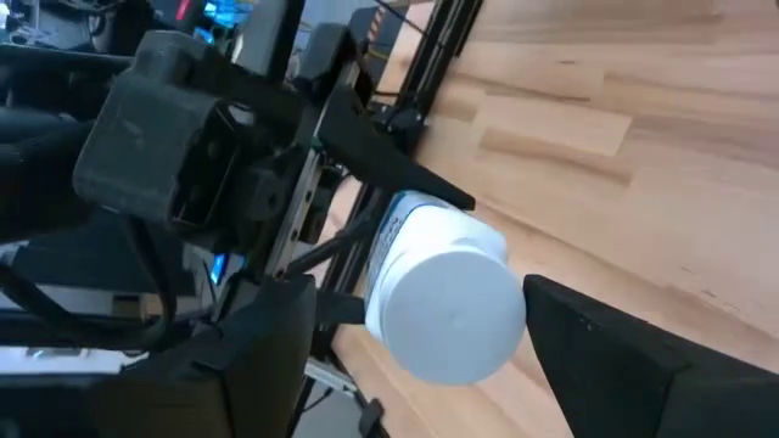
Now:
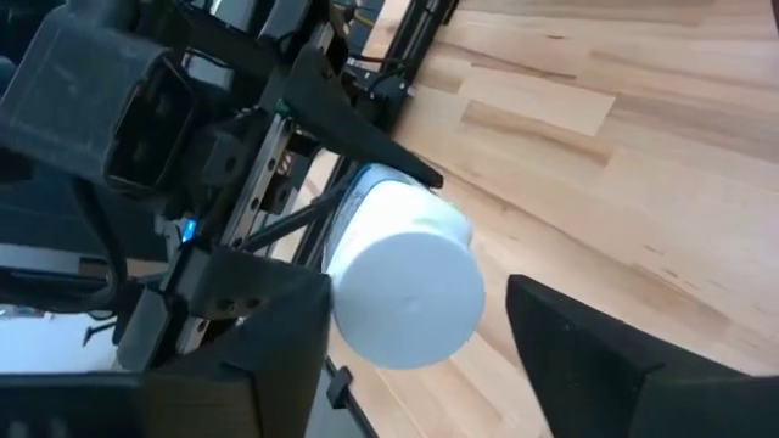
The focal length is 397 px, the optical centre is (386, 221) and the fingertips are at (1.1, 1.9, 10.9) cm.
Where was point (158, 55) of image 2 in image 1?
[213, 105]
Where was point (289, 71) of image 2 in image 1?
[321, 108]
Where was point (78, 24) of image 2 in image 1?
[143, 84]
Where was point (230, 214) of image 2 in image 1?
[272, 246]
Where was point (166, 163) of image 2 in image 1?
[213, 202]
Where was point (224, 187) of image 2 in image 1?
[266, 221]
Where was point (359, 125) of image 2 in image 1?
[392, 155]
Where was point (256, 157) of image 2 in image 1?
[293, 191]
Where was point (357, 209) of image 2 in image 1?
[397, 234]
